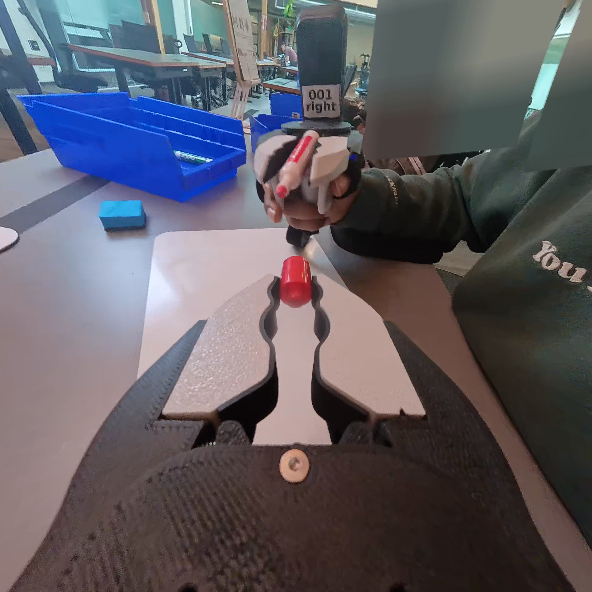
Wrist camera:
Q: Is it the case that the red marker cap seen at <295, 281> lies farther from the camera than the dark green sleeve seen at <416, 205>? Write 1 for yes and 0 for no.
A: 0
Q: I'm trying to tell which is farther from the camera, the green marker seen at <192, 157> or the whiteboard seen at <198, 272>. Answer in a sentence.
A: Between the green marker seen at <192, 157> and the whiteboard seen at <198, 272>, the object deeper in the scene is the green marker.
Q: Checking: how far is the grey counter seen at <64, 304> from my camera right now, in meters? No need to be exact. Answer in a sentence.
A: In this image, the depth of the grey counter seen at <64, 304> is roughly 0.24 m.
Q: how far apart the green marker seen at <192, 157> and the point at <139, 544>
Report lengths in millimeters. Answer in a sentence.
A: Measured in 3D, the distance from the green marker seen at <192, 157> to the point at <139, 544> is 644 mm.
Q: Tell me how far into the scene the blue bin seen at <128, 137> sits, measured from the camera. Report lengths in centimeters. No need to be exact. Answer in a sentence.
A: The blue bin seen at <128, 137> appears at a camera distance of 37 cm.
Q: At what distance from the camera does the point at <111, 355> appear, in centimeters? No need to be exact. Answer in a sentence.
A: The range from the camera to the point at <111, 355> is 21 cm.
